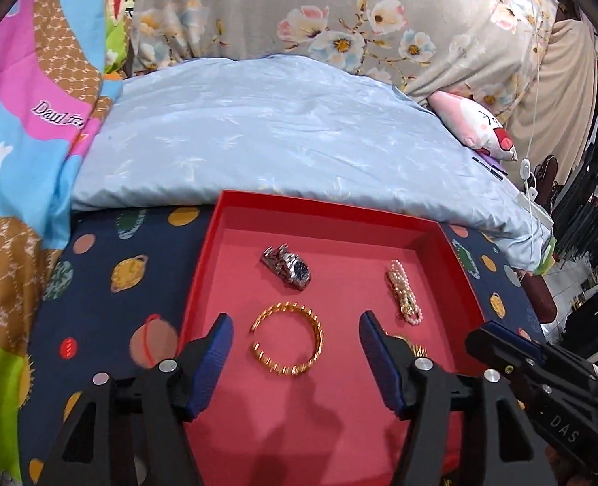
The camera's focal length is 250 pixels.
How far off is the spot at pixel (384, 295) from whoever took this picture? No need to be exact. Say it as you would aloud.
Twenty-three centimetres.
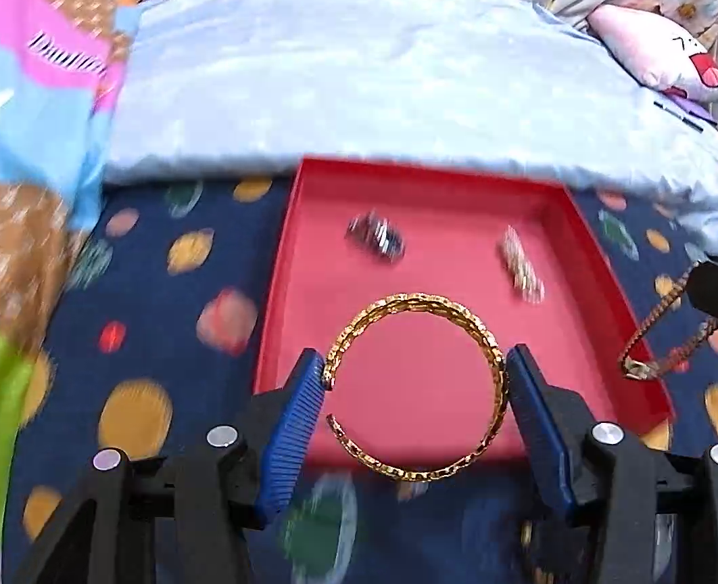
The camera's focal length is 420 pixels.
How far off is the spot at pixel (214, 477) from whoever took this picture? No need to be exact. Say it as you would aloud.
Seven centimetres.
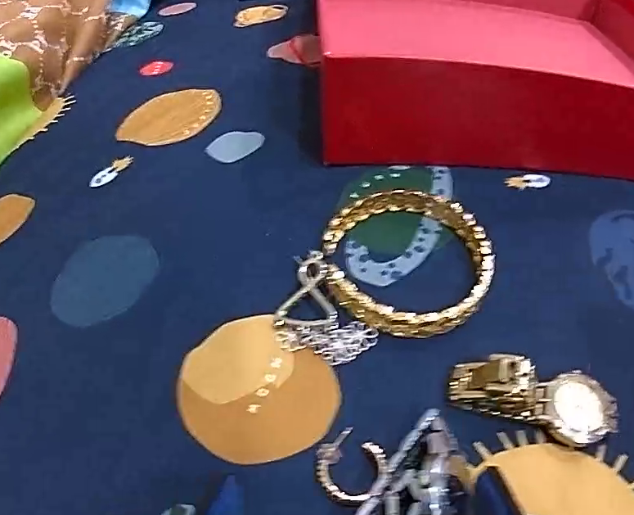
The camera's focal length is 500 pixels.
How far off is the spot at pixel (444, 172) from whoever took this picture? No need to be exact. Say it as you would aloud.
Twenty centimetres.
